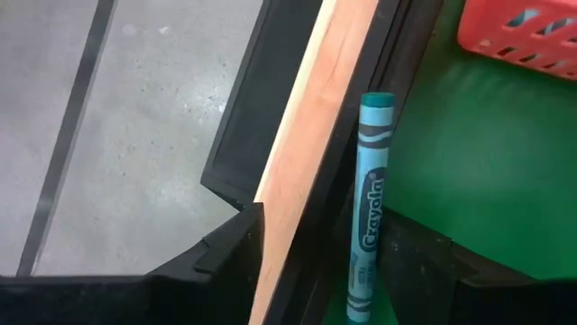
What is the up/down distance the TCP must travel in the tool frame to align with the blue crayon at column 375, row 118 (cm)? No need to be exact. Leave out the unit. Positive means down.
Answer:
-4
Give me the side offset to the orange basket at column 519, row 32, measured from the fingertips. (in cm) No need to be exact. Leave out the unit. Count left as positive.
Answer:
-5
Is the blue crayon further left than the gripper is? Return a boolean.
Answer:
false
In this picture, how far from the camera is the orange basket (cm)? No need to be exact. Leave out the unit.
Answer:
7
